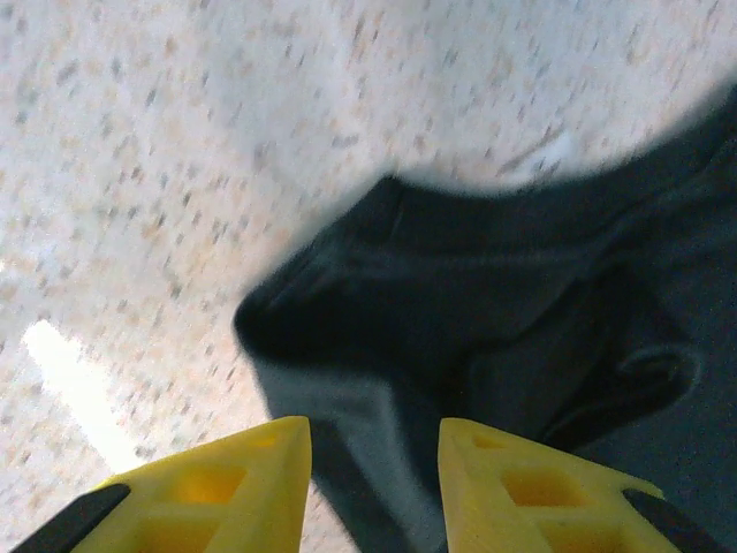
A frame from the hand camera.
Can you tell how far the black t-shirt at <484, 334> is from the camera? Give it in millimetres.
166 mm

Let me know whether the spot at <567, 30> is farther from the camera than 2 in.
yes

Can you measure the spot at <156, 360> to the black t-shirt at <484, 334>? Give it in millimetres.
112 mm

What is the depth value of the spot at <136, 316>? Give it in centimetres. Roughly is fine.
13 cm

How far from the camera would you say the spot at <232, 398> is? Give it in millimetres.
150 mm

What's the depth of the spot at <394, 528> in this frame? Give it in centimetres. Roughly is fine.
18 cm

